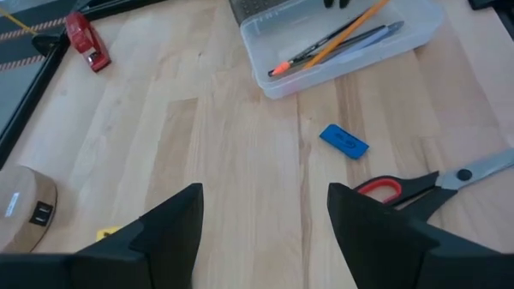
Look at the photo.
Determine whether the red-handled scissors at pixel (440, 185) or the orange pencil at pixel (379, 4) is closer to the gripper's fingertip. The red-handled scissors
Compared with the jaws, is the tiny blue eraser at pixel (353, 147) on the left or the right? Right
What's the approach distance from the fingertips to the tiny blue eraser at pixel (353, 147)? 0.170 m
